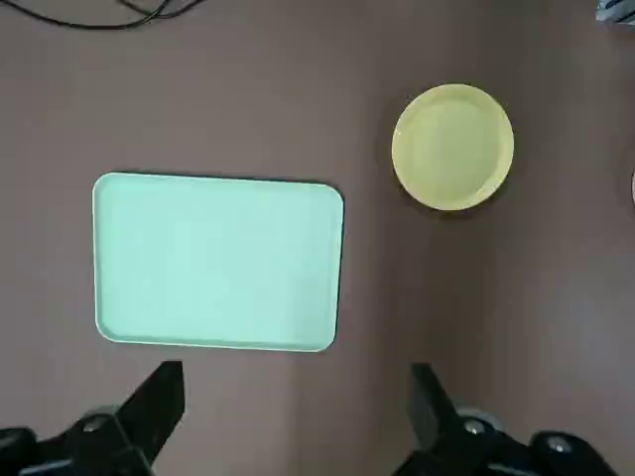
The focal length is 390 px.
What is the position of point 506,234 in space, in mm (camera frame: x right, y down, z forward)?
(300, -14, 614)

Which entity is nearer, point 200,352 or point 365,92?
point 365,92

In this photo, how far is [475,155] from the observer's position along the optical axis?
1.944ft

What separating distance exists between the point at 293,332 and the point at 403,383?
20.4cm

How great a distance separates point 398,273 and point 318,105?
28.8cm

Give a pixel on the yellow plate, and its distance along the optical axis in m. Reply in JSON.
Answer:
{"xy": [451, 147], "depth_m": 0.590}

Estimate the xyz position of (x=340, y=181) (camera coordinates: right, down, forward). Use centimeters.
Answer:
(3.4, -9.5, 59.7)

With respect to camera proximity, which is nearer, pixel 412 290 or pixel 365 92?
pixel 365 92

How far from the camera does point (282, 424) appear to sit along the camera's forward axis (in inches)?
25.42

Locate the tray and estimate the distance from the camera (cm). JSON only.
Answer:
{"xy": [218, 261], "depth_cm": 60.7}

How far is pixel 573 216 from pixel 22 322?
35.51 inches

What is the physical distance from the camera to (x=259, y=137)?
1.919 ft

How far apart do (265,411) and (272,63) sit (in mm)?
554

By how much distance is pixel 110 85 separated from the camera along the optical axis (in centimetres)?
56.9

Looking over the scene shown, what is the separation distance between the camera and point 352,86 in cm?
57.9

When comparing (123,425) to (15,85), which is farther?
(15,85)

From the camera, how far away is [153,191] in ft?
1.936

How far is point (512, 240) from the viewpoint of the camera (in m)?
0.616

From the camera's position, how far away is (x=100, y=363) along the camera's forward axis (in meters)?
0.624
